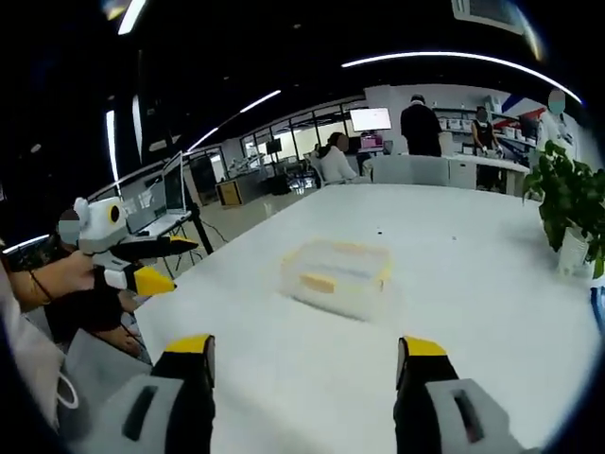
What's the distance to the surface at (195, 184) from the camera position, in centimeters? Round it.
The camera is 507 cm from the surface at (195, 184).
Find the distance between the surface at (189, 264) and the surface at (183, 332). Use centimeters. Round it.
About 229 cm apart.
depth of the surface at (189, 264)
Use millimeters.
It's about 2254 mm away.
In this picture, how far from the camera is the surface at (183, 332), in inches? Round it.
Depth: 12 in.
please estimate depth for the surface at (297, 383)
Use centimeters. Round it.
21 cm or so.
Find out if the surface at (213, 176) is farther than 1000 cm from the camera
No
